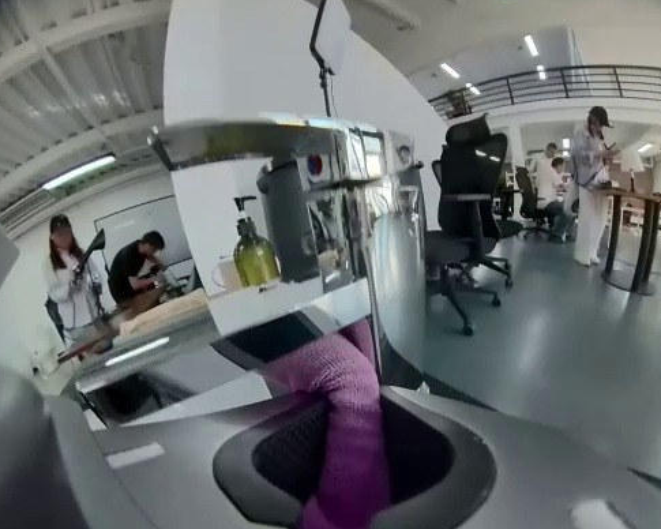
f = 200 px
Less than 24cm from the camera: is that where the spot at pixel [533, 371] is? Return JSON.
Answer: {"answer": false}
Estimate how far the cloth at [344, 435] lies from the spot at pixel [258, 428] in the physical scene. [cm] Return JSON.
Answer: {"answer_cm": 5.3}
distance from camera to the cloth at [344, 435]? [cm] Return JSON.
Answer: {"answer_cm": 8.7}
